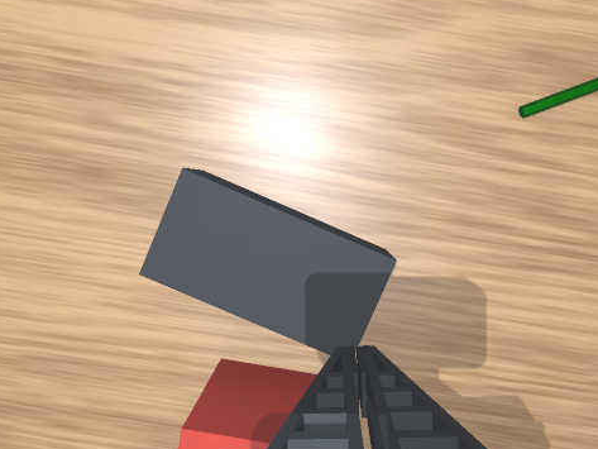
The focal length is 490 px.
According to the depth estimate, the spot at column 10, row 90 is 25.0 centimeters from the camera.
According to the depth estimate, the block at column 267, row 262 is 21.3 centimeters from the camera.
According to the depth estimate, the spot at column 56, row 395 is 26.2 centimeters from the camera.
